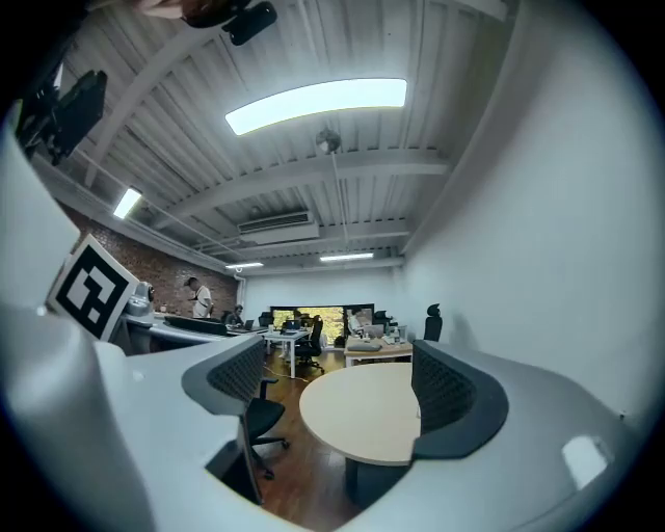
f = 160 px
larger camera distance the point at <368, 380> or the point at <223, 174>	point at <223, 174>
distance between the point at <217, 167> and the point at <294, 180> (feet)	3.7
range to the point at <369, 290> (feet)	15.0
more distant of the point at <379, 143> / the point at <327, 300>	point at <327, 300>
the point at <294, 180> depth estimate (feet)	5.4
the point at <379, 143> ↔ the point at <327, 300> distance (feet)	13.4
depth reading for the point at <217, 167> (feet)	5.2
